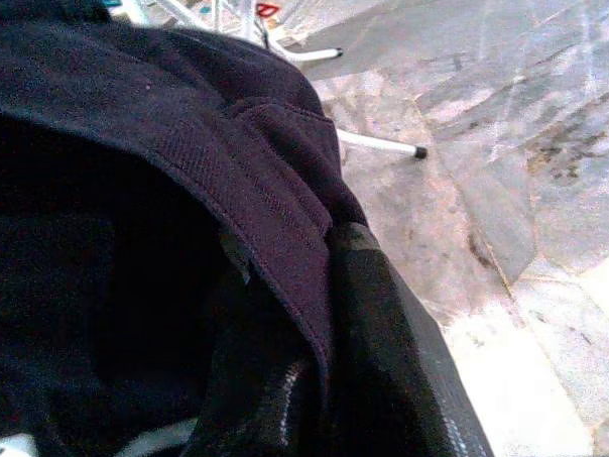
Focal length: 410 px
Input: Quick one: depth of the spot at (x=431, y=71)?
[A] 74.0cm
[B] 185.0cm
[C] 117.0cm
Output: [C] 117.0cm
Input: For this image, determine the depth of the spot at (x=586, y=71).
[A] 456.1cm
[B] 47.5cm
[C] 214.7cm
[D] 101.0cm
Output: [D] 101.0cm
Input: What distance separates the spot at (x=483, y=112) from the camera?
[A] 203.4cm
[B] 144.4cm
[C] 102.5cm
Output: [C] 102.5cm
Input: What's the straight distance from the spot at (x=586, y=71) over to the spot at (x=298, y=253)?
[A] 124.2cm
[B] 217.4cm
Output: [A] 124.2cm
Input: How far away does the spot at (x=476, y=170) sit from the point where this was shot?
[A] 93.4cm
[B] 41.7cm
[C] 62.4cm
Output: [A] 93.4cm
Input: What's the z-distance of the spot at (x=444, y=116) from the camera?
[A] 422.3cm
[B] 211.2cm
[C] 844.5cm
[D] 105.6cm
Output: [D] 105.6cm
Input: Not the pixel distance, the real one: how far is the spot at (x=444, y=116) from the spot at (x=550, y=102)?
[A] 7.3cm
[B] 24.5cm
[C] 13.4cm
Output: [B] 24.5cm
